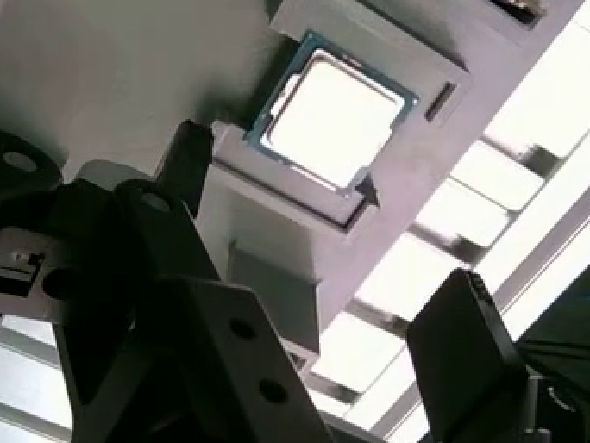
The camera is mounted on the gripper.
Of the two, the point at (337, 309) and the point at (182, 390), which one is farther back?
The point at (337, 309)

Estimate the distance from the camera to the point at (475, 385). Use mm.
128 millimetres

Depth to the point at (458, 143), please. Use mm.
219 millimetres

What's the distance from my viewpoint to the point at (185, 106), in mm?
210 millimetres

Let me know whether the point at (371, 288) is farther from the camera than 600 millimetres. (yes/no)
No

